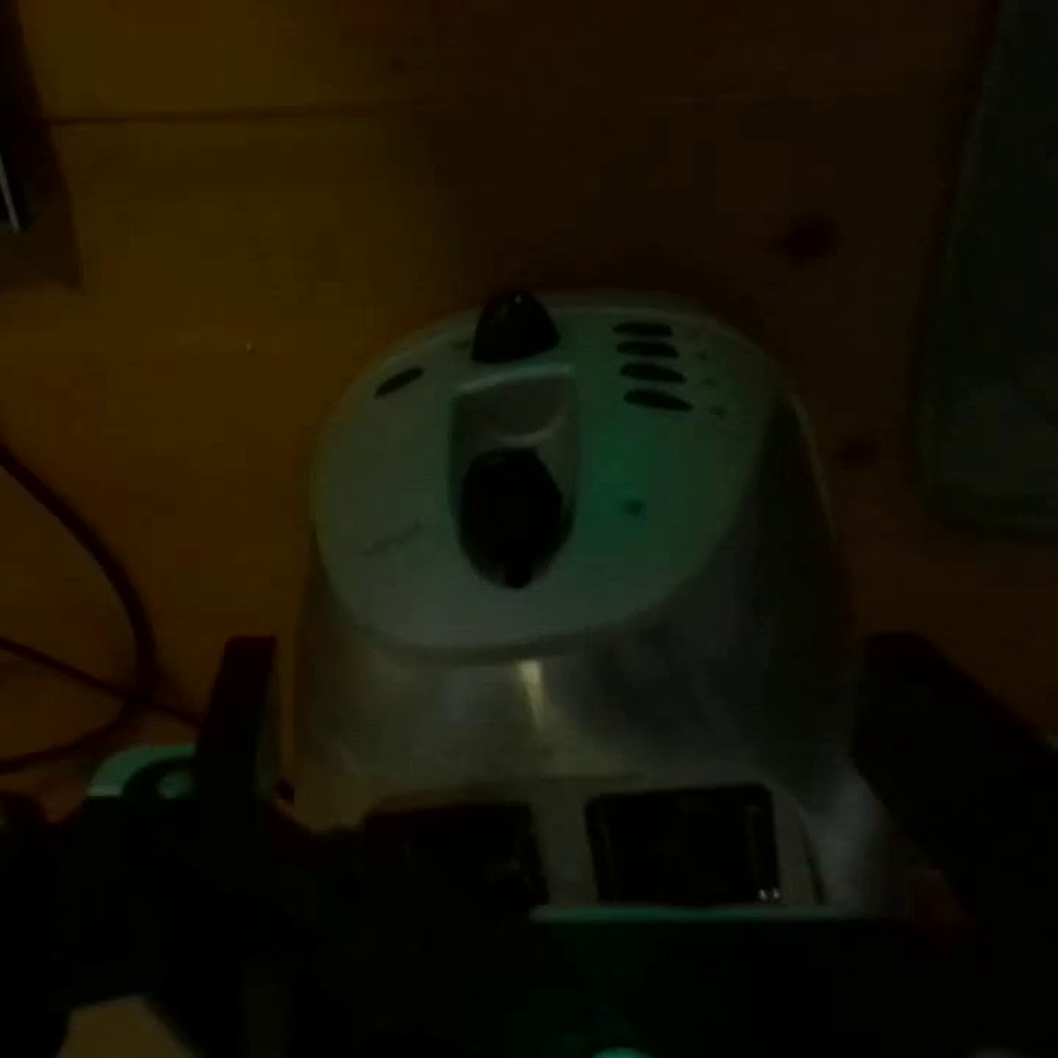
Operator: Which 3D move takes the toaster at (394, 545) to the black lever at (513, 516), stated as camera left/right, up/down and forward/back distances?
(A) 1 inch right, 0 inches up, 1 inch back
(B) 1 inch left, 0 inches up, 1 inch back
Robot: (A) 1 inch right, 0 inches up, 1 inch back
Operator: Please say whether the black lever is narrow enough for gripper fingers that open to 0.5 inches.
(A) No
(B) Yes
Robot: (A) No
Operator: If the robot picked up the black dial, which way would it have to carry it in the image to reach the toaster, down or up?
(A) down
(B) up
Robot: (A) down
